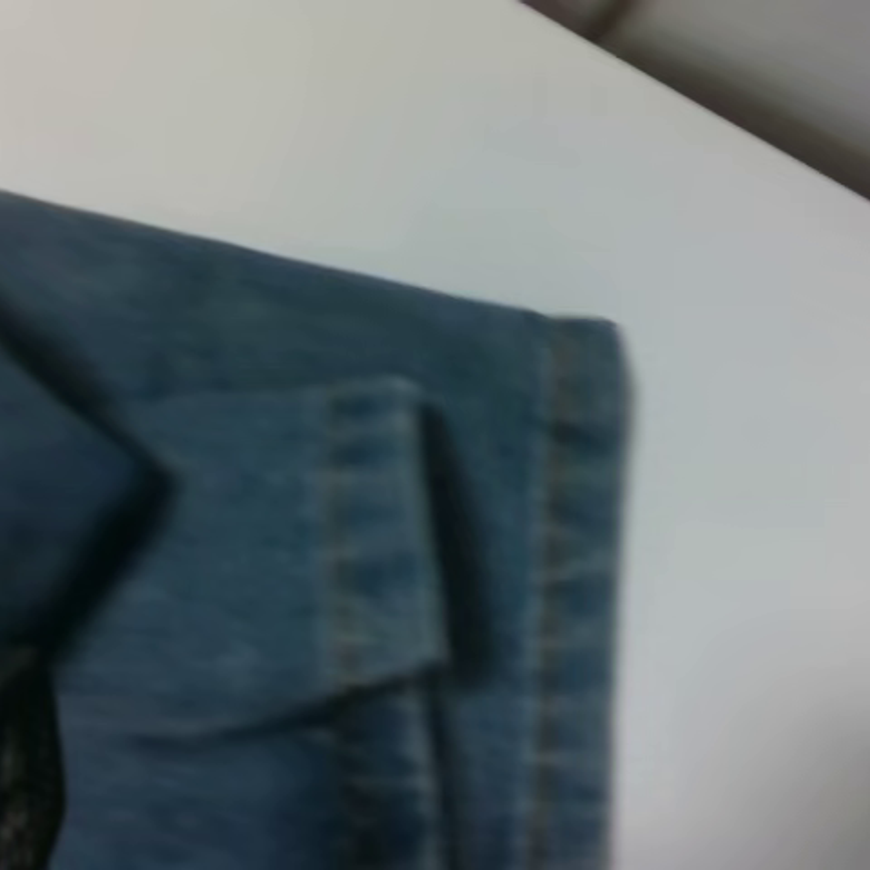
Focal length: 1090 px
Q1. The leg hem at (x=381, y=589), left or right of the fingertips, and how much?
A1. left by 1.5 cm

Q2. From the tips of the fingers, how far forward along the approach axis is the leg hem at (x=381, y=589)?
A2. 7.6 cm

